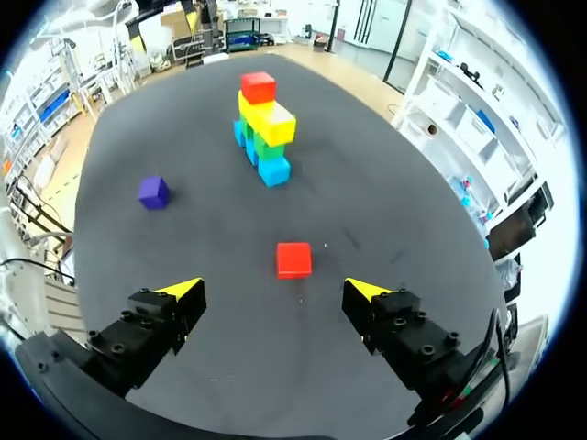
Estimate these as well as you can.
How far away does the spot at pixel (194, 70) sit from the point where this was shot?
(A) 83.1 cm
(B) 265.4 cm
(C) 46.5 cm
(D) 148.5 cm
C
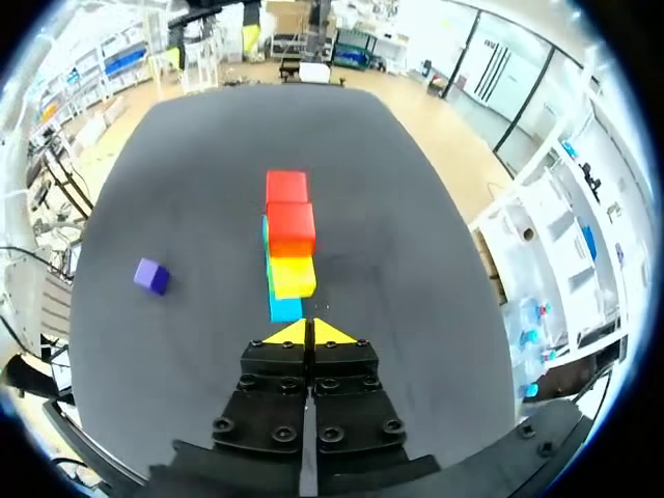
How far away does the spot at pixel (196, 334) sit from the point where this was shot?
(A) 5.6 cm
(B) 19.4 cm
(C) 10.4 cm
B
